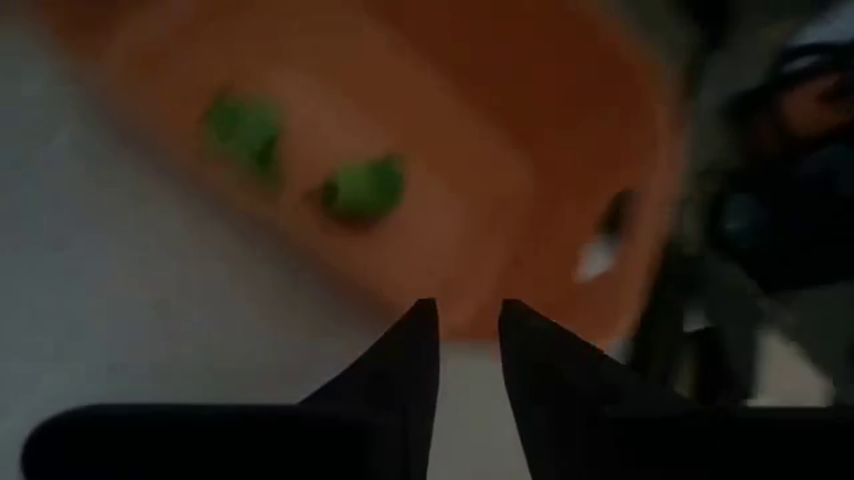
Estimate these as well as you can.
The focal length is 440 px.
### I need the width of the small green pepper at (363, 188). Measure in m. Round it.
0.03 meters

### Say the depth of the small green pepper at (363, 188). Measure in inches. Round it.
7 inches

